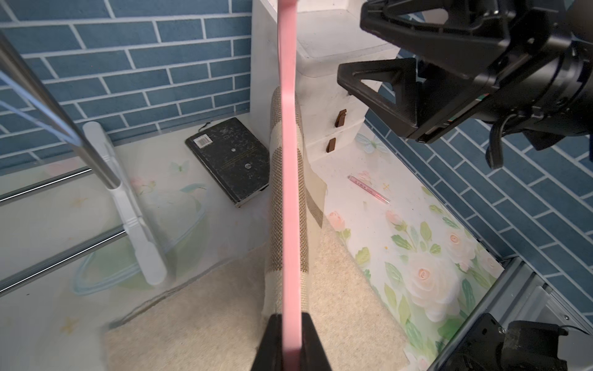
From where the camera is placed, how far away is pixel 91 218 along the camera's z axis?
39.9 cm

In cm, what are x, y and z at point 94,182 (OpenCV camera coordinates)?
(-40.6, -3.2, 43.1)

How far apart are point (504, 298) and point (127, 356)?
2.469 ft

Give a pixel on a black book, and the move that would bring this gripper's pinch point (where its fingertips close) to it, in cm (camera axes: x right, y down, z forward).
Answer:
[230, 161], offset (-14.1, -13.3, 40.0)

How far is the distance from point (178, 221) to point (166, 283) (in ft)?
0.368

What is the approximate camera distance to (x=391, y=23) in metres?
0.121

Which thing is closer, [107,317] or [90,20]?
[107,317]

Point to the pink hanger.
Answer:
(289, 192)

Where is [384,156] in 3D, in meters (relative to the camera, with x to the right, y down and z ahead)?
(0.293, -0.121, 0.639)

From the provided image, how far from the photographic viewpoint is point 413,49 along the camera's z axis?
126 millimetres

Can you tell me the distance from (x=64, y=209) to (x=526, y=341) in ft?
2.636

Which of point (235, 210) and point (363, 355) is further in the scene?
point (235, 210)

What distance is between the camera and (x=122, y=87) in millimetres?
448

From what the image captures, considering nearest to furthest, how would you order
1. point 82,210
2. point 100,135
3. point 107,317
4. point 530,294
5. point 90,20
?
point 107,317 < point 90,20 < point 82,210 < point 100,135 < point 530,294

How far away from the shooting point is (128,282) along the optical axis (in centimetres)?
35.7

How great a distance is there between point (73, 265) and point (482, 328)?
30.62 inches

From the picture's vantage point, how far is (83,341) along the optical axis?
31.0 cm

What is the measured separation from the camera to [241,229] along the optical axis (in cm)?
43.9

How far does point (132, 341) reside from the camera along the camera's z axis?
31.4 centimetres
